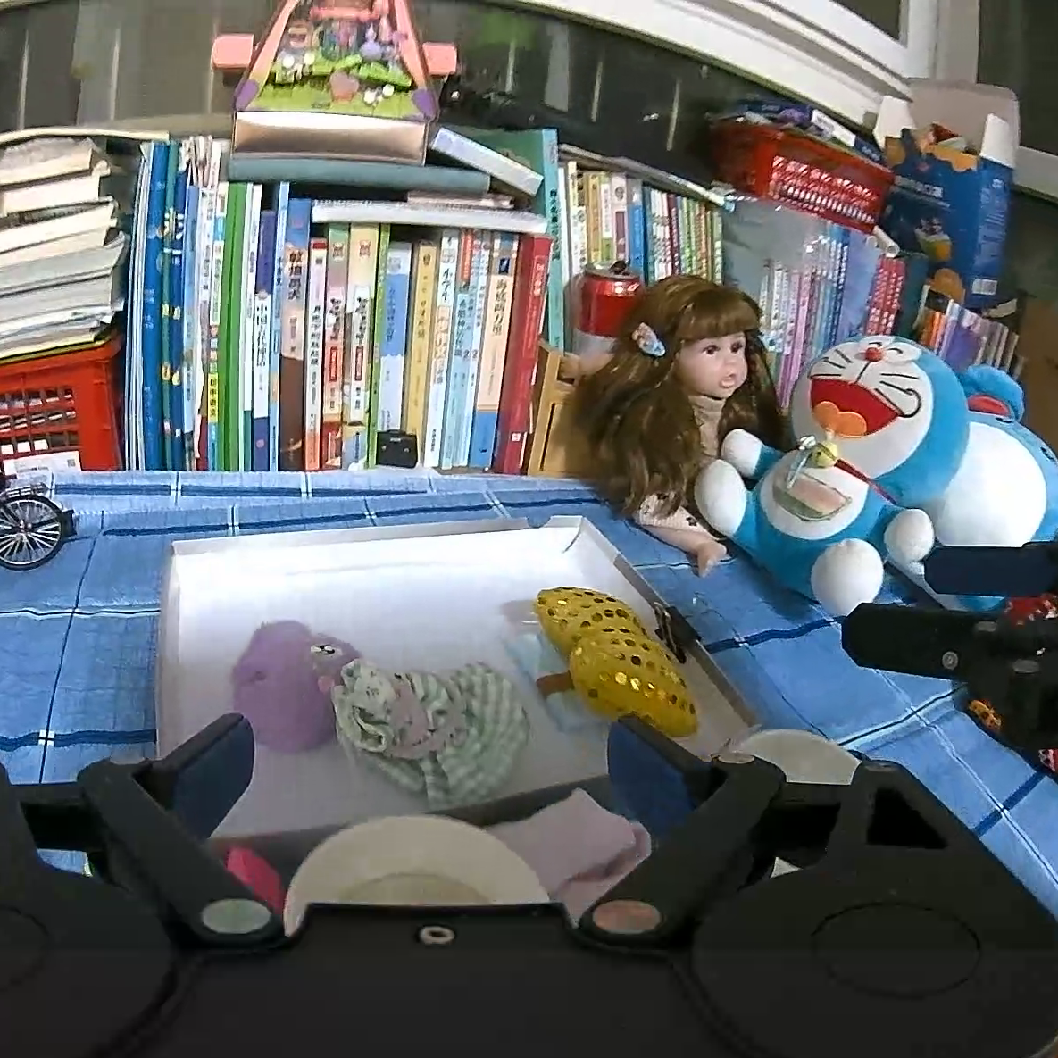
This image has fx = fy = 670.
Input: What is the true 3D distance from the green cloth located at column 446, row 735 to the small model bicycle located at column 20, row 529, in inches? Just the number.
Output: 14.1
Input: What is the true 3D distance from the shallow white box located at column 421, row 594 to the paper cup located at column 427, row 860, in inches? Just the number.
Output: 10.2
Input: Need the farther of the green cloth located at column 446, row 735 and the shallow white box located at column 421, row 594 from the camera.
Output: shallow white box
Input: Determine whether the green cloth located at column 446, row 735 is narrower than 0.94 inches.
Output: no
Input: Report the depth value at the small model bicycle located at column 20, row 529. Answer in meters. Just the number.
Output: 0.431
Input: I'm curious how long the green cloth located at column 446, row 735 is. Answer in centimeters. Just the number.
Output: 8.5
